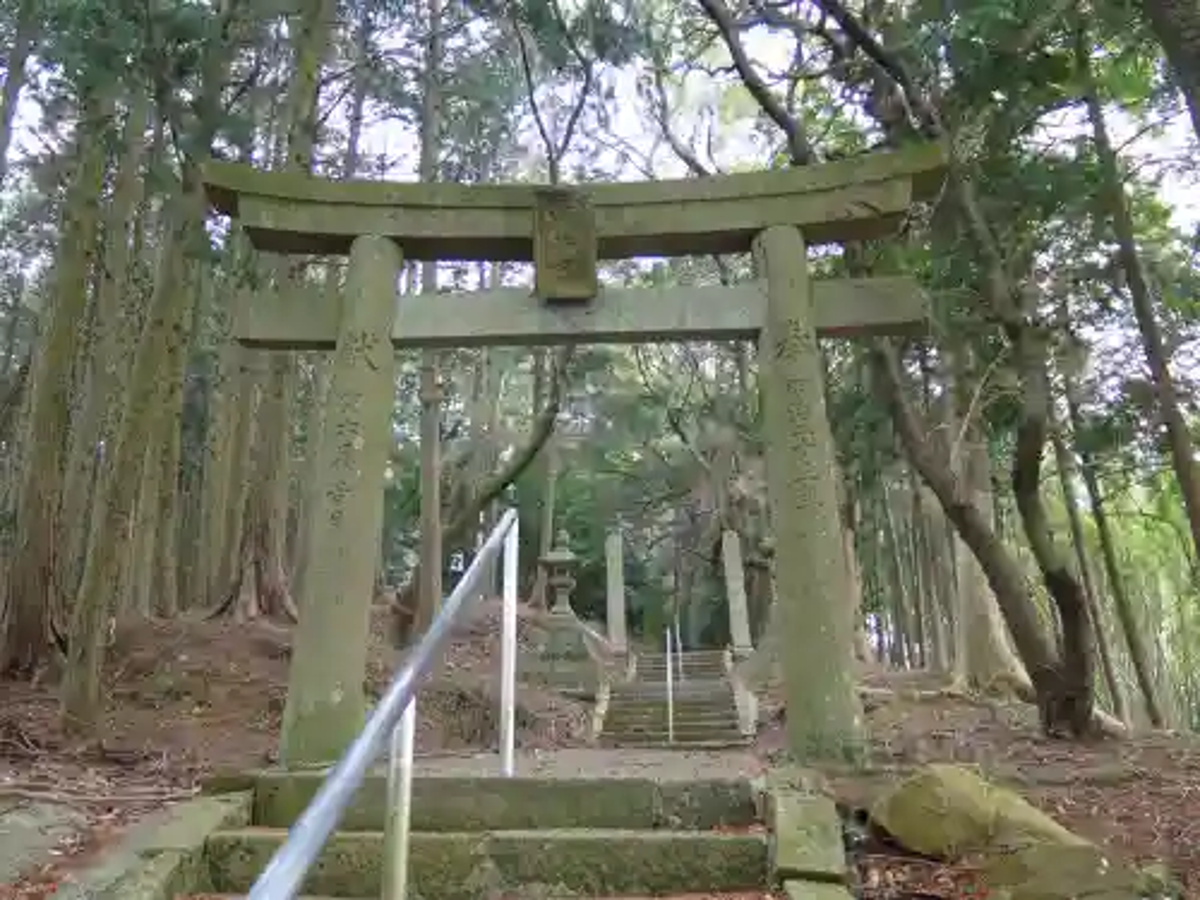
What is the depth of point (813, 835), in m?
2.923
